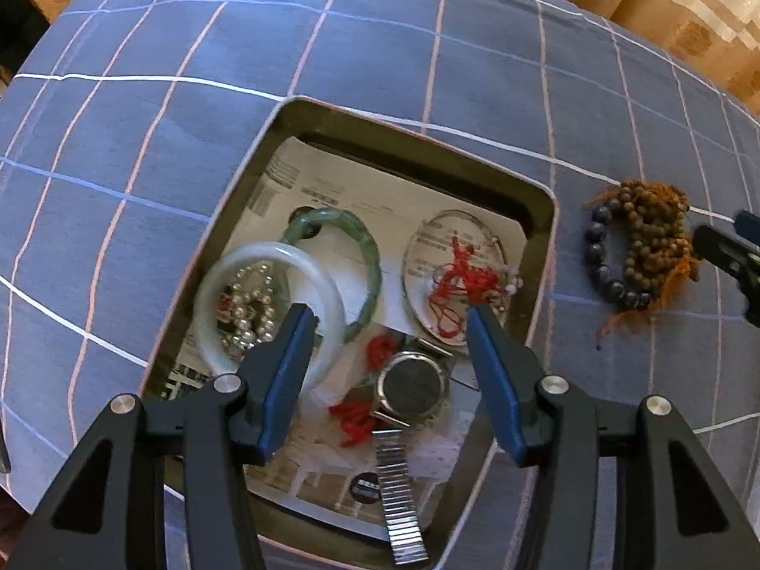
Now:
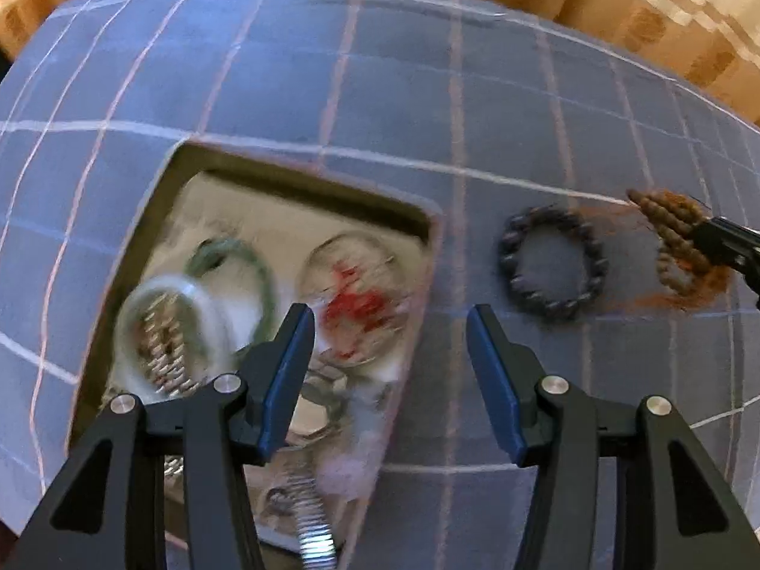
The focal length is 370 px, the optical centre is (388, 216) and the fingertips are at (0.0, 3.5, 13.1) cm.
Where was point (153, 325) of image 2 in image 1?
[237, 297]
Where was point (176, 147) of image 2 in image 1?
[282, 104]
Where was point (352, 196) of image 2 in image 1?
[461, 173]
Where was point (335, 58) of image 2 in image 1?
[429, 37]
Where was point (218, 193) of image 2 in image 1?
[316, 160]
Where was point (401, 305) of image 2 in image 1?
[511, 285]
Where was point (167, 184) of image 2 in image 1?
[266, 145]
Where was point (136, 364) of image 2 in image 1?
[215, 338]
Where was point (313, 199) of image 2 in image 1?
[418, 173]
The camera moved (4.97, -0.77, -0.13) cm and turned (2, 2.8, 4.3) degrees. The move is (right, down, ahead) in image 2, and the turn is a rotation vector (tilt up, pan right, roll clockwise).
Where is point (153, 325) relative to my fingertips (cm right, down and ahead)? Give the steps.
Same point in image 1: (237, 297)
Lens distortion: too large to triangulate
Depth: about 16.8 cm
Right of the camera: about -13.0 cm
Down from the camera: about 6.0 cm
Offset = (right, down, depth) - fingertips = (-13.0, 6.0, 16.8) - (0.0, 3.5, 13.1) = (-13.0, 2.5, 3.7) cm
Would the fingertips close on that exact spot? no
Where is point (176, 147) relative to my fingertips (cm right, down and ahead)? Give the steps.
Same point in image 1: (282, 104)
Lens distortion: too large to triangulate
Depth: about 17.4 cm
Right of the camera: about -11.4 cm
Down from the camera: about -3.7 cm
Offset = (right, down, depth) - fingertips = (-11.4, -3.7, 17.4) - (0.0, 3.5, 13.1) = (-11.4, -7.2, 4.3) cm
Would the fingertips close on that exact spot? no
